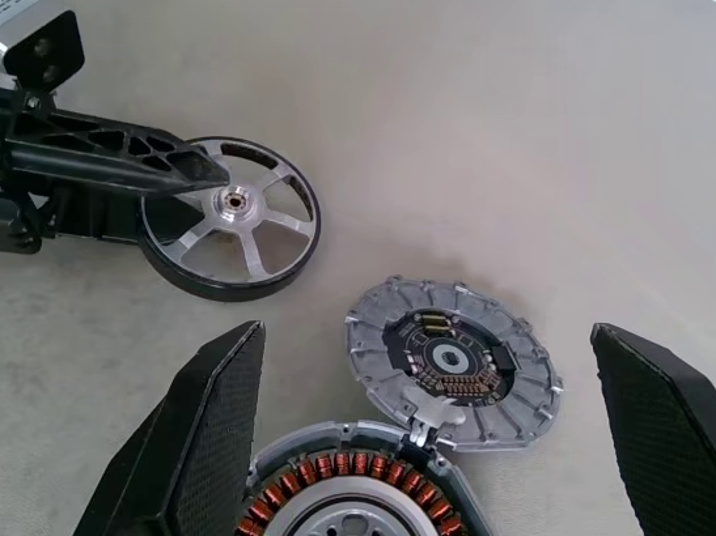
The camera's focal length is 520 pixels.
Does the camera see the ribbed grey lid at x=453, y=362 at a greater distance than the point at x=232, y=216?
=> Nope
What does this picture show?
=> Two black gripper fingers reach over a pale surface toward an opened motor with copper coils and a round grey cover holding a circuit board, with a spoked wheel on a black arm nearby.
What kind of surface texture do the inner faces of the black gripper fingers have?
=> They have a fine, textured grid-like pattern.
